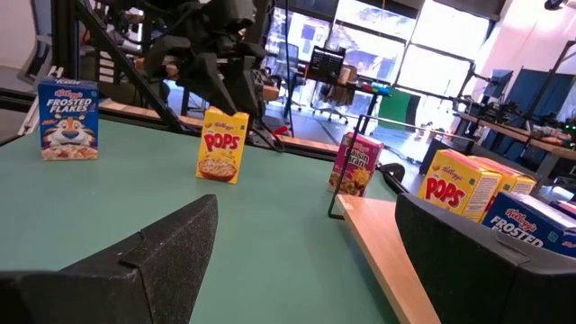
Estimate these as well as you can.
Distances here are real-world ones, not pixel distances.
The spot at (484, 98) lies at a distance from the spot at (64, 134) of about four thousand one hundred thirty-eight millimetres.
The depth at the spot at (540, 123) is three thousand three hundred seventeen millimetres.
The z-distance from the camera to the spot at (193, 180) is five hundred sixty-five millimetres.
